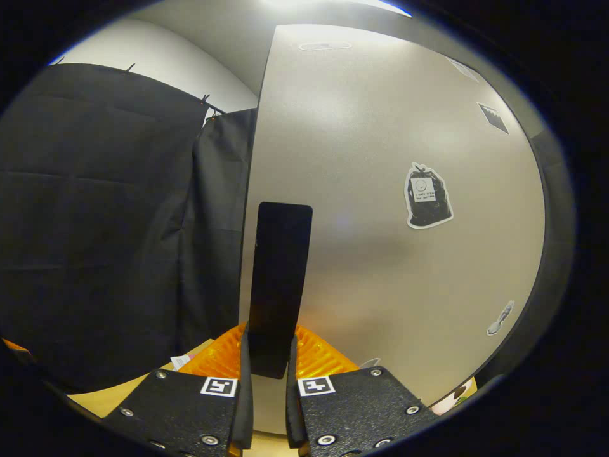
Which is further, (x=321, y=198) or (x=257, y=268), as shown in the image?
(x=321, y=198)

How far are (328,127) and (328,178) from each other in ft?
0.165

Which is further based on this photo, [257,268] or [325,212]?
[325,212]

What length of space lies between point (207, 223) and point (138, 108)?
48.7cm

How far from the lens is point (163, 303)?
0.496 metres

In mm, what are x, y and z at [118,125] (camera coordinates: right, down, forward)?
(-499, -349, 312)

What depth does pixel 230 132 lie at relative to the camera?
0.557 meters

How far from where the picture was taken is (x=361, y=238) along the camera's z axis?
13.8cm

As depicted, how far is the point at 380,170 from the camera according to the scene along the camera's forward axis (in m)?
0.136

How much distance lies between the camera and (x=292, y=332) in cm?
11.4

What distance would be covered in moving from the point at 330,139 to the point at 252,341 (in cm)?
17.5

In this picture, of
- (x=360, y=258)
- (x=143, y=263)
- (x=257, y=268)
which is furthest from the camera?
(x=143, y=263)

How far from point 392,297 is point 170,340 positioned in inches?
29.03

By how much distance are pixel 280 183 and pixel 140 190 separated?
578 millimetres

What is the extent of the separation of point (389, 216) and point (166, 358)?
83.2 centimetres

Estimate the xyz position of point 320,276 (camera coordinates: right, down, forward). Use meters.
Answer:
(0.012, 0.039, 0.142)

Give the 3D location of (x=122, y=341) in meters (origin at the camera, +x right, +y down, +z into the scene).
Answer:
(-0.541, 0.407, 0.335)

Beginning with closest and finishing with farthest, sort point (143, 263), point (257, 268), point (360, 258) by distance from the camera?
point (257, 268), point (360, 258), point (143, 263)

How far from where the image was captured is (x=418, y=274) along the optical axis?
0.130 meters

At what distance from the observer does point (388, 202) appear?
13.5cm

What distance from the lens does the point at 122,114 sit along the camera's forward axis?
30.4cm

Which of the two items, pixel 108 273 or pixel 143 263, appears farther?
pixel 143 263

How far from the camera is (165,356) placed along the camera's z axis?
455 mm
